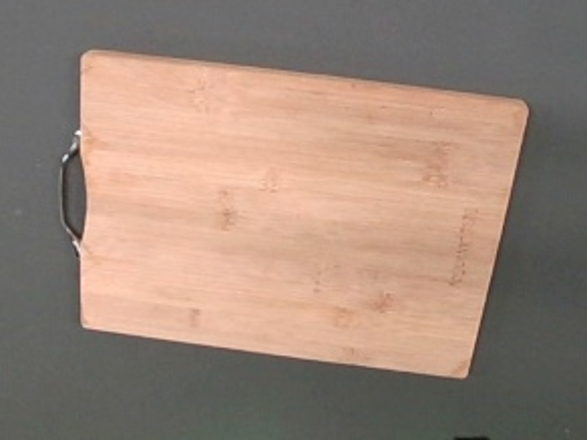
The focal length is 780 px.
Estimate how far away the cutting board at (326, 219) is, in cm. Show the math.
True size: about 32.6 cm
Opposite edges: (87, 189), (500, 241)
Apparent size = sqrt((500 - 87)^2 + (241 - 189)^2) = 416 px
Distance = focal length * true size / apparent size = 780 * 32.6 / 416 = 61.1 cm
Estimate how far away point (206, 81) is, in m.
0.577
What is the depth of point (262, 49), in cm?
57.6
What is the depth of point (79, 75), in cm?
59.5
